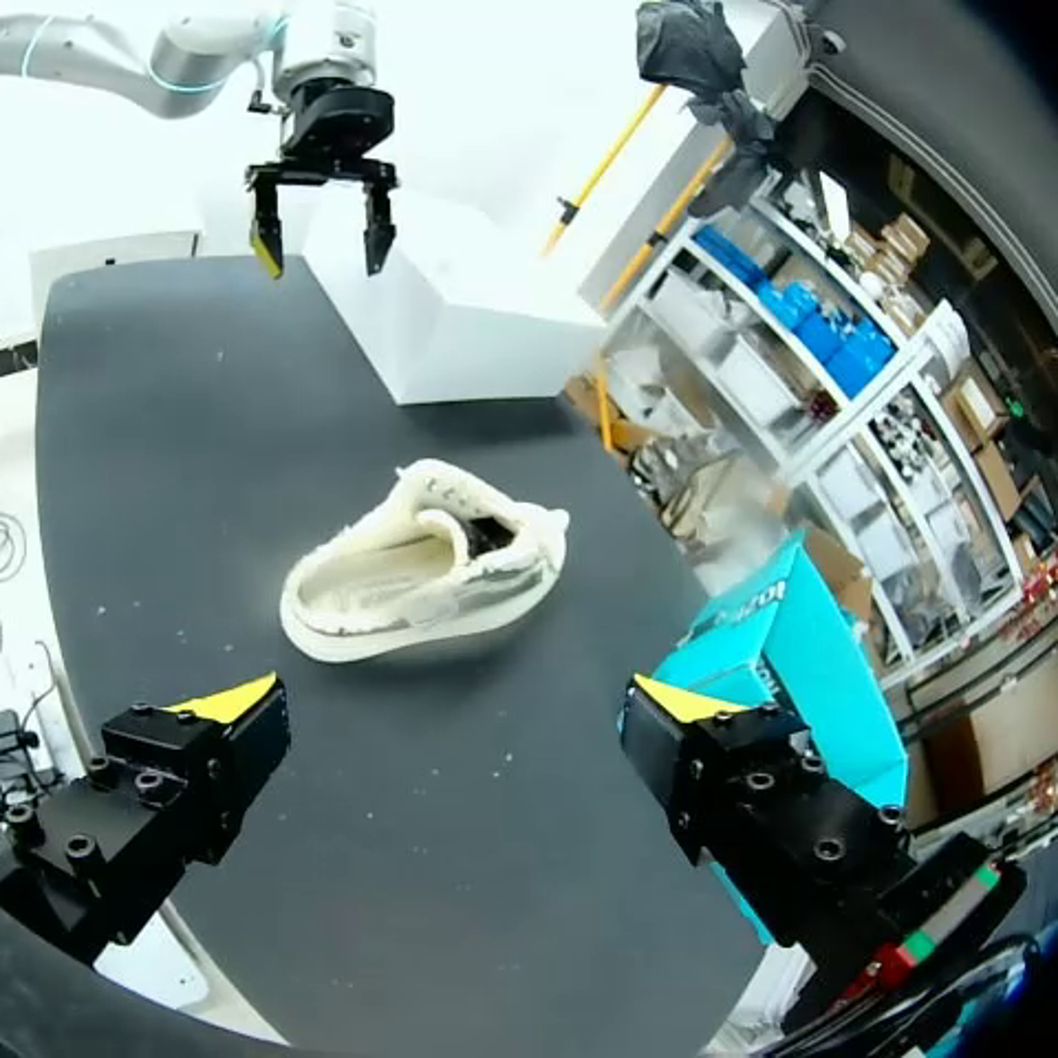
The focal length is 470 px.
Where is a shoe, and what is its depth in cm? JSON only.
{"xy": [450, 560], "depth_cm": 34.3}
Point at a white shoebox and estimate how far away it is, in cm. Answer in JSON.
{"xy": [466, 318], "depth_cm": 44.4}
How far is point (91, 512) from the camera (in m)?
0.284
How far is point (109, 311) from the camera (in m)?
0.394
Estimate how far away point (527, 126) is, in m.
1.296
